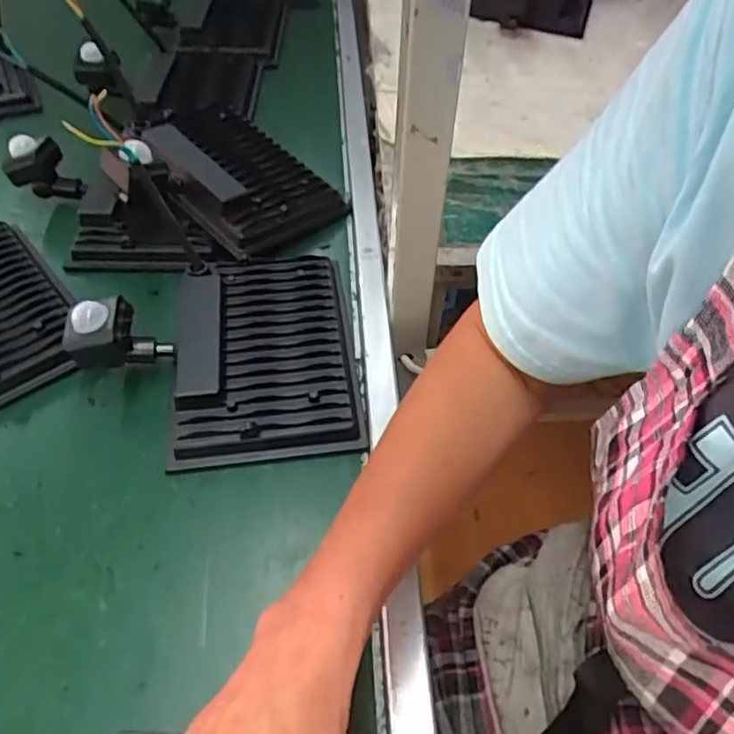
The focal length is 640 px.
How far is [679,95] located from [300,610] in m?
0.240

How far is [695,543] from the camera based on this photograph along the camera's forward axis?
220mm

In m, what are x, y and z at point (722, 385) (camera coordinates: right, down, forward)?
(0.119, 0.006, 0.212)

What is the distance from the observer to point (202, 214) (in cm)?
53.3

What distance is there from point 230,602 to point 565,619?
0.199 m

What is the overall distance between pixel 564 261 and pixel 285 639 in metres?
0.199

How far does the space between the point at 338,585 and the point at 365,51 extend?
84.5 cm

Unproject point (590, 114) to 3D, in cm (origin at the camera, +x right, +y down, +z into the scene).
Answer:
(25.6, -29.0, 71.4)

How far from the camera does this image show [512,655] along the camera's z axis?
435 millimetres

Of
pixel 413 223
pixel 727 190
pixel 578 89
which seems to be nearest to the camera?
pixel 727 190

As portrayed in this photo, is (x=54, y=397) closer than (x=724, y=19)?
No

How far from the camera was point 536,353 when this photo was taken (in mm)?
343

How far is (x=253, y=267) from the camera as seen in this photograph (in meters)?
0.510

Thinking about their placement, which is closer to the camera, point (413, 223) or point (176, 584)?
point (176, 584)

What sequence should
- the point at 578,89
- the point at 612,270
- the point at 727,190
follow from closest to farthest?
the point at 727,190 < the point at 612,270 < the point at 578,89

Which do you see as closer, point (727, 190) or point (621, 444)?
point (727, 190)

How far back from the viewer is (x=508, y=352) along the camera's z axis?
356mm

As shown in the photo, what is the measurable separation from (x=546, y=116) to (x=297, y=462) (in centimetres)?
51.6

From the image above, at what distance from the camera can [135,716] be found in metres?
0.326

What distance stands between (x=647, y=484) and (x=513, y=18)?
2.511ft

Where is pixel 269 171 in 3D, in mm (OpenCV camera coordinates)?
(-88, -177, 571)

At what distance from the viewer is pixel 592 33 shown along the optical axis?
844mm

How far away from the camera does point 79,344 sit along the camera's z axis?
1.371 feet
